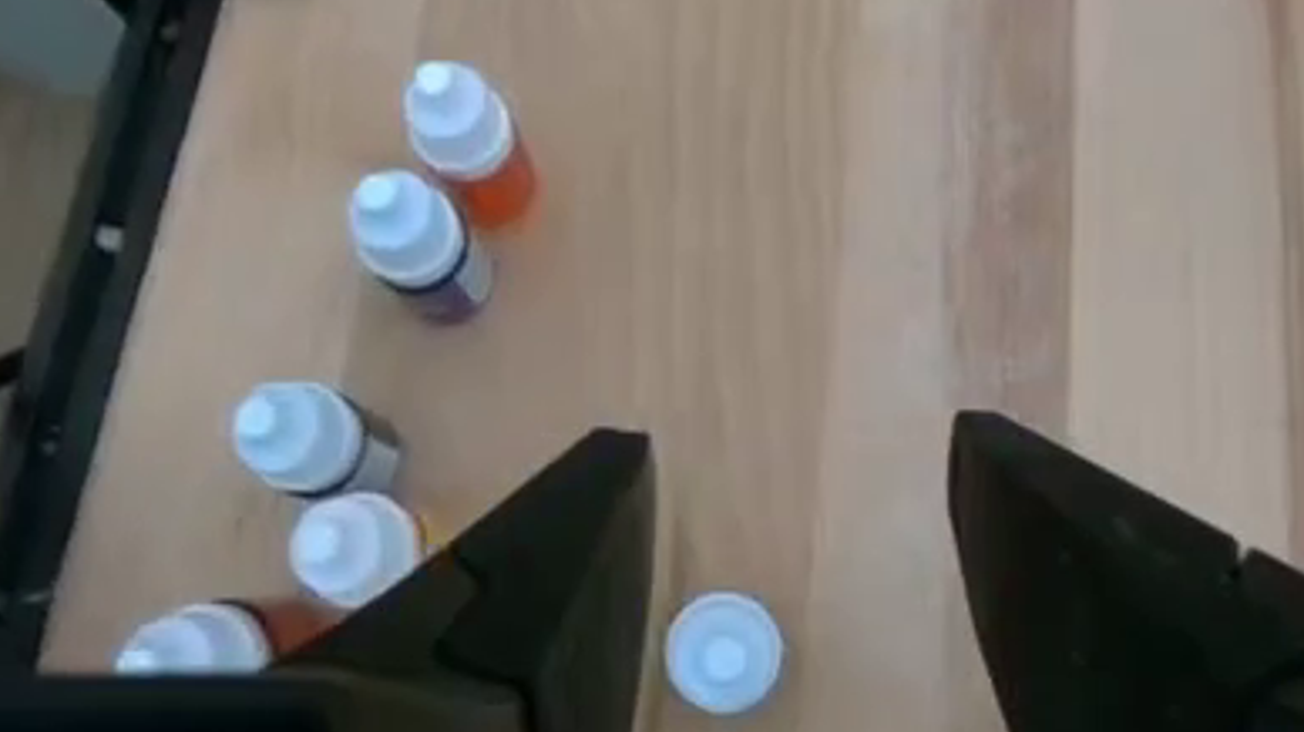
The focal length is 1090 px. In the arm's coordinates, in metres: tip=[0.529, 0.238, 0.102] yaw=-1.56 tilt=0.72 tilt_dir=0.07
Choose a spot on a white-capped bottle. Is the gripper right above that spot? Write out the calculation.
White-capped bottle: pixel (415, 246)
Going straight down, the gripper lands at: (785, 551)
Offset right in the picture ≈ -0.061 m
Offset up in the picture ≈ 0.045 m
Picture right, in the arm's axes = (cos(yaw), sin(yaw)) = (cos(-1.56), sin(-1.56)) = (0.011, -1.000)
Picture up, in the arm's axes = (-sin(yaw), cos(yaw)) = (1.000, 0.011)
Move = offset right × picture right + offset up × picture up = -0.061 × (0.011, -1.000) + 0.045 × (1.000, 0.011) = (0.044, 0.061) m
Goal = tip + move = (0.529, 0.238) + (0.044, 0.061) = (0.573, 0.299) m
Length of the move = √(0.044² + 0.061²) = 0.075 m
Lined up (within 0.02 m)? 0.075 ≥ 0.02, so no
